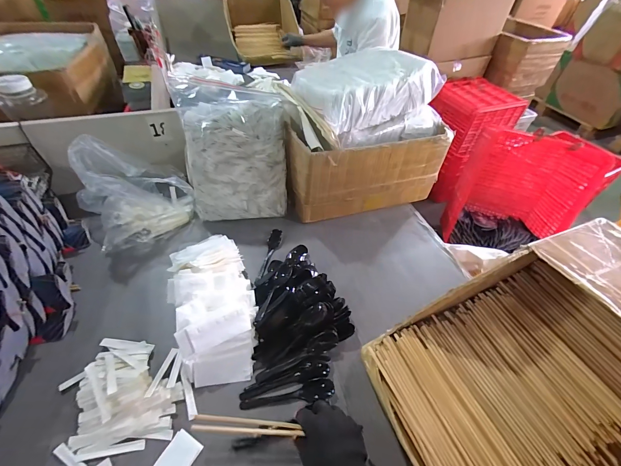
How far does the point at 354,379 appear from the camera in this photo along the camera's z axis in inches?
20.54

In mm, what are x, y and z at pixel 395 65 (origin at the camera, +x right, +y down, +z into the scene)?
(201, -397, 686)

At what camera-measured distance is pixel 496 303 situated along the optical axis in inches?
22.05

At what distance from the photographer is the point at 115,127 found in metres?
0.73

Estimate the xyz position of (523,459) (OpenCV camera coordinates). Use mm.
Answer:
(296, 315, 403)

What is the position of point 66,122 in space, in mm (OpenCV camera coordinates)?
(-573, -260, 682)

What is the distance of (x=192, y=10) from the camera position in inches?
66.34

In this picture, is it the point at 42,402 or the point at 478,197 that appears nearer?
the point at 42,402

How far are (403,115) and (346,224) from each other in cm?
30.9

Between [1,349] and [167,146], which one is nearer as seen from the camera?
[1,349]

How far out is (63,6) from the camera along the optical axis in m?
1.08

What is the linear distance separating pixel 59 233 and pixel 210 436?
527 mm

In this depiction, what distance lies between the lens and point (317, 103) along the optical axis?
2.202 ft

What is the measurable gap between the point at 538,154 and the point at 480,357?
4.672 ft

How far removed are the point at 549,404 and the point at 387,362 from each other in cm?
25.4

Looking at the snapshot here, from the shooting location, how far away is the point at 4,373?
1.537 feet

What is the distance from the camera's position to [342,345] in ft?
1.81

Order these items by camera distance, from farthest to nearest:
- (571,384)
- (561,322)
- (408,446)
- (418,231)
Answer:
(418,231), (561,322), (571,384), (408,446)

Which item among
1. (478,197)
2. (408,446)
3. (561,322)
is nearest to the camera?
(408,446)

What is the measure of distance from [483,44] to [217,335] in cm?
216.1

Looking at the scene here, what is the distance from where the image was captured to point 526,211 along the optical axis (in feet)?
5.16

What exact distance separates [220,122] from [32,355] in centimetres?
56.5
